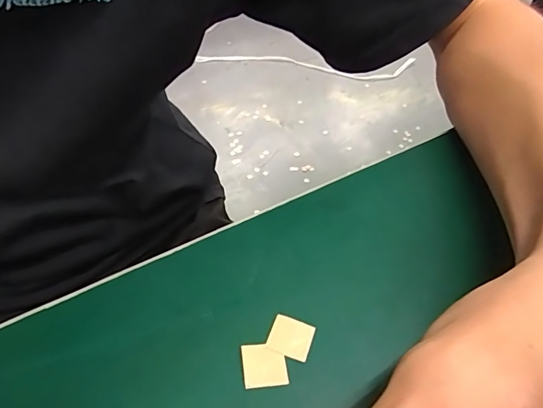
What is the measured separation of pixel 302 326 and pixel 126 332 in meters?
0.07

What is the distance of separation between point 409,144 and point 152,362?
1.54 m

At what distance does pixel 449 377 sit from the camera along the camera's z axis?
0.333 ft

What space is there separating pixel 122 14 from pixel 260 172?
112.1 cm

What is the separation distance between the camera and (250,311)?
163 millimetres

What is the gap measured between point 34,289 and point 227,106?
1.34 m

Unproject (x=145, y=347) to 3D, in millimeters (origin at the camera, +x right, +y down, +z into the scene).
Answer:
(-46, 52, 152)

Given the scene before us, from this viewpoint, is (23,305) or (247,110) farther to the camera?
(247,110)

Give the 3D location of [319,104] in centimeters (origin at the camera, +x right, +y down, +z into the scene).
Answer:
(20.0, -41.6, 171.5)

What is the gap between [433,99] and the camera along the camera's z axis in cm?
172.2

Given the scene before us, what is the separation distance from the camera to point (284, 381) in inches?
5.75

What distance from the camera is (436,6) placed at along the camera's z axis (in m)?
0.26

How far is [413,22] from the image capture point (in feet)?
0.88

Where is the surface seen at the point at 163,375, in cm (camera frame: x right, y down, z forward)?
(-3.7, 5.9, 14.5)

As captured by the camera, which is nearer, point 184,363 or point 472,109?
point 184,363

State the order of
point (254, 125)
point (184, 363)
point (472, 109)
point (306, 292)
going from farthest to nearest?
1. point (254, 125)
2. point (472, 109)
3. point (306, 292)
4. point (184, 363)

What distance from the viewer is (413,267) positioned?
18.7 cm

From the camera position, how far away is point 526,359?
9.9cm

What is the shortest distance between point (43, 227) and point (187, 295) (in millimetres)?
223

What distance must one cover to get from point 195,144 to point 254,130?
1.06m

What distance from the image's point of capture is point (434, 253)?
19.3 centimetres

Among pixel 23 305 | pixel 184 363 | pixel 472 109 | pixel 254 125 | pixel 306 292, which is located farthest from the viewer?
pixel 254 125

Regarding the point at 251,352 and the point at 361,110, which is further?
the point at 361,110
